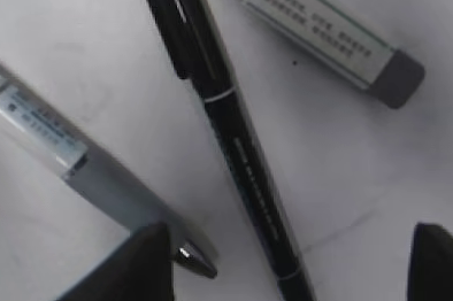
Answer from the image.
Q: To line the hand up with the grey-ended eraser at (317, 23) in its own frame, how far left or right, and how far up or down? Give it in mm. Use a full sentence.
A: The sideways and vertical offset from the gripper's axis to the grey-ended eraser at (317, 23) is 9 mm right and 40 mm up.
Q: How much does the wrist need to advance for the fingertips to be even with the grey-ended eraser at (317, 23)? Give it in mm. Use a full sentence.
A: Moving straight along its axis, the tool tip reaches the level of the grey-ended eraser at (317, 23) after 55 mm.
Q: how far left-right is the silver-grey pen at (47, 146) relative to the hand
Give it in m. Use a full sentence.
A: To be in line with the silver-grey pen at (47, 146), the fingertips should slide 0.069 m left.
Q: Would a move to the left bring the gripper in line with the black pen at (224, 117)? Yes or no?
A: yes
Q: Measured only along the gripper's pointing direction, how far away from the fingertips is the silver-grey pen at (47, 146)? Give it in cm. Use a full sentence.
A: Depth-wise, along the approach, the silver-grey pen at (47, 146) lies in front of the fingers by 4.8 cm.
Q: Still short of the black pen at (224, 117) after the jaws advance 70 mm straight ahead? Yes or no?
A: no
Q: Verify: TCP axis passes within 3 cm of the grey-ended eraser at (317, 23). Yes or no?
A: no
